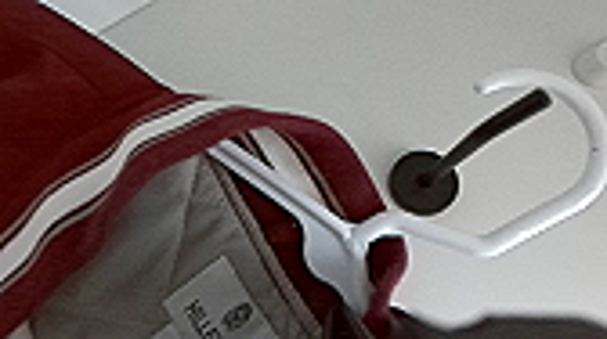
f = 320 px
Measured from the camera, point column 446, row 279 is 0.26 m away.
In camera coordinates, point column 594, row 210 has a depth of 0.26 m.
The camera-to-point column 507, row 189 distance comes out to 0.25 m.
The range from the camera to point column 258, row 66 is 0.26 m.
